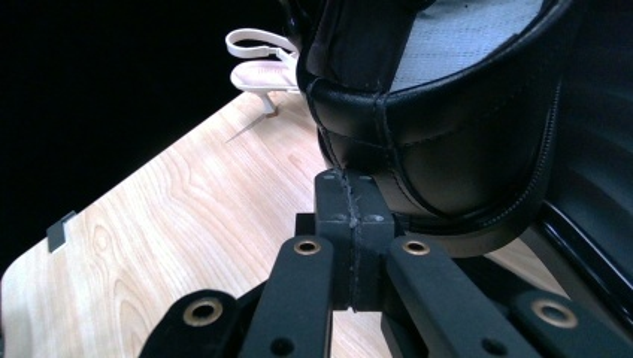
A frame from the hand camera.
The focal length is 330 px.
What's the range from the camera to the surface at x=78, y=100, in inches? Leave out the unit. 32.5
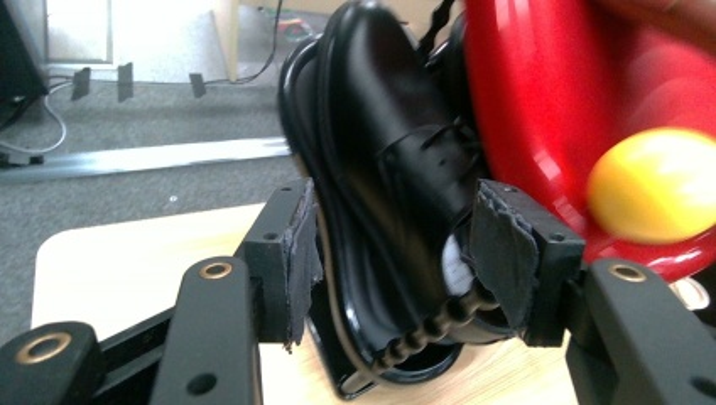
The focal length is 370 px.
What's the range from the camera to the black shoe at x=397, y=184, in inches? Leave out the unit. 9.9
